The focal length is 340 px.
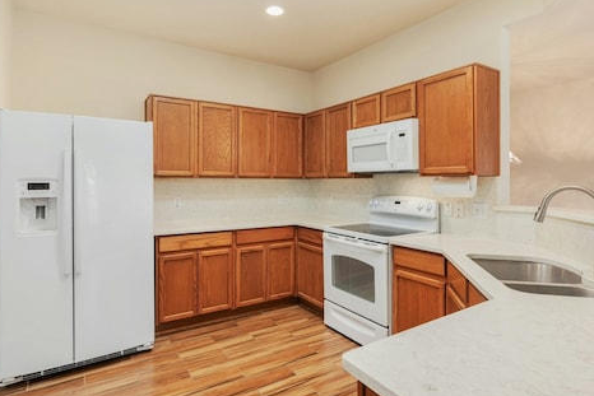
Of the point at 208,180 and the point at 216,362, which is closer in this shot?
the point at 216,362

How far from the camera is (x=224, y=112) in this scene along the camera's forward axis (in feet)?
11.4

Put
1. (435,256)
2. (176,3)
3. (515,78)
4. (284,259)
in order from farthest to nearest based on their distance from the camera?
(515,78), (284,259), (176,3), (435,256)

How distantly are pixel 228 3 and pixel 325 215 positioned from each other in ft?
8.22

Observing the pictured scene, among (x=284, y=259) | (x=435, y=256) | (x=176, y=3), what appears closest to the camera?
(x=435, y=256)

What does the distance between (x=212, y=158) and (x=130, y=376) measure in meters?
1.95

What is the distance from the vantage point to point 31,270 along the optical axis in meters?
2.26

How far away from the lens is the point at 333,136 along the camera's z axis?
3608 mm

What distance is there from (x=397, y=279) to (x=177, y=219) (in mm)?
2273

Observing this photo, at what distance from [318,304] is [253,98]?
7.97 ft

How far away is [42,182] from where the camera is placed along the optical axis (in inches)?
90.4

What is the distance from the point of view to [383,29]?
3.18 m

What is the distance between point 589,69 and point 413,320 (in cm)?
393

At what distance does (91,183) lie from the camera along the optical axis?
2.42 m

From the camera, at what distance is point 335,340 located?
112 inches

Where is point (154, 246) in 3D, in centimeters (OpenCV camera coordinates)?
(-119, 40, 287)

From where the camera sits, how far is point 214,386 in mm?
2241

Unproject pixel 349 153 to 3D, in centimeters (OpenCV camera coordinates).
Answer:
(52, -44, 328)

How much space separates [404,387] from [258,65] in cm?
390

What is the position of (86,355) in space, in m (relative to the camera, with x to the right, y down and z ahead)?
(-1.47, 1.10, 2.42)

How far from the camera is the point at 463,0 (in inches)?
105

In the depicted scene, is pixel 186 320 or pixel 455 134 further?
pixel 186 320
